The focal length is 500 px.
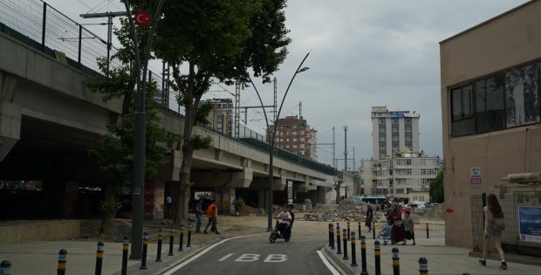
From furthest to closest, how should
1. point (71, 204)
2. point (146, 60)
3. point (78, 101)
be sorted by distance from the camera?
1. point (71, 204)
2. point (78, 101)
3. point (146, 60)

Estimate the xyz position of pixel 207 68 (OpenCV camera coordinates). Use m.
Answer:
(-3.44, -3.75, 27.41)

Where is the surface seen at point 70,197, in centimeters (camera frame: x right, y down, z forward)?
(-1371, 412, 3453)

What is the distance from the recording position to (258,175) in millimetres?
61594

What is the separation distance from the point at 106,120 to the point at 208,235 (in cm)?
753

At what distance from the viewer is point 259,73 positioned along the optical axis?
29969 millimetres

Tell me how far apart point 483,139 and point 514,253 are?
433 cm

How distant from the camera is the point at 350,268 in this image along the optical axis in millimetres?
11641

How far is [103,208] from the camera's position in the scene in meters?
20.4

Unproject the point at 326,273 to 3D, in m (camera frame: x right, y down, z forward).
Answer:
(1.30, 3.15, 11.67)

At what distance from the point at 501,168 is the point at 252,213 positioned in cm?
4402

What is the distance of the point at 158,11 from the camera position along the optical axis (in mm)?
13188

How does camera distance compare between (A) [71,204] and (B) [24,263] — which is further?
(A) [71,204]

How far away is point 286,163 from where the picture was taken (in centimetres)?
6391

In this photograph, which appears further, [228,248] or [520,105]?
[228,248]

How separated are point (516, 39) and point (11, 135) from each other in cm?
1511

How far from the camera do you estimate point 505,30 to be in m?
15.7

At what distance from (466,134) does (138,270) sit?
39.6 ft

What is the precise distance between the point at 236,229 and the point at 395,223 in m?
13.9

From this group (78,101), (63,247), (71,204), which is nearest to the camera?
(63,247)

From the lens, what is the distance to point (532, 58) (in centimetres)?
1455

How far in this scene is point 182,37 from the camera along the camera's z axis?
20734mm
